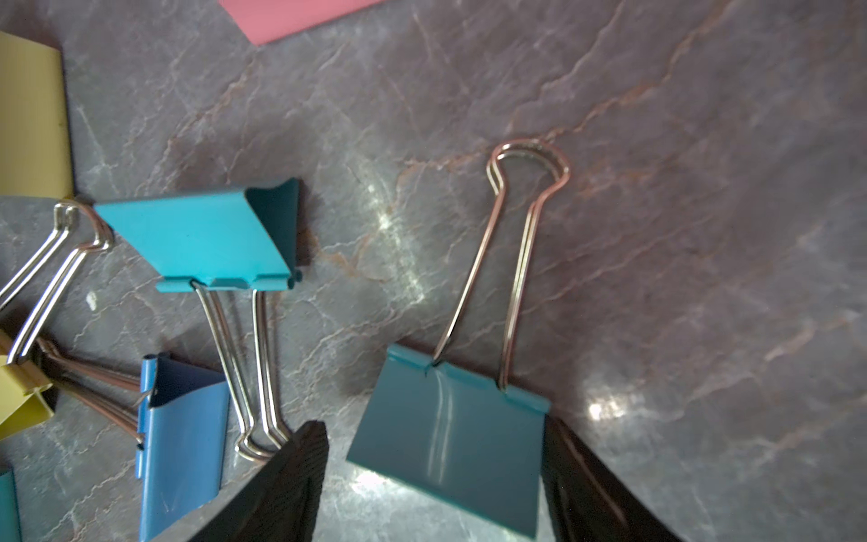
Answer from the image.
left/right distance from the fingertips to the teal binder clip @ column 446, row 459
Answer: 5 millimetres to the right.
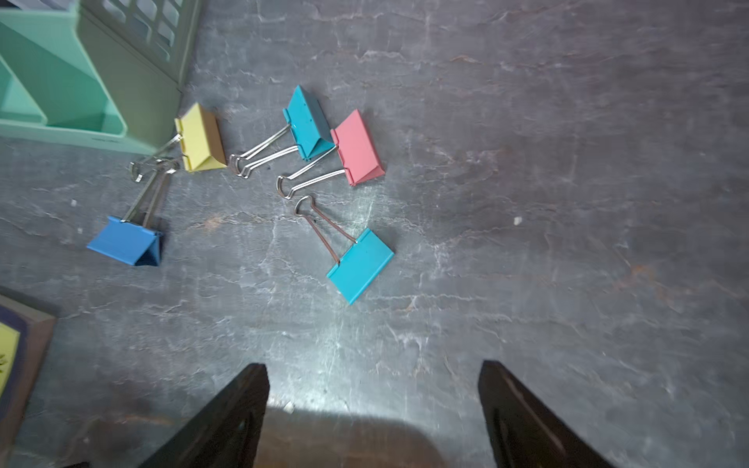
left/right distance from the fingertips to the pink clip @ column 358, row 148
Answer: 12 millimetres to the left.
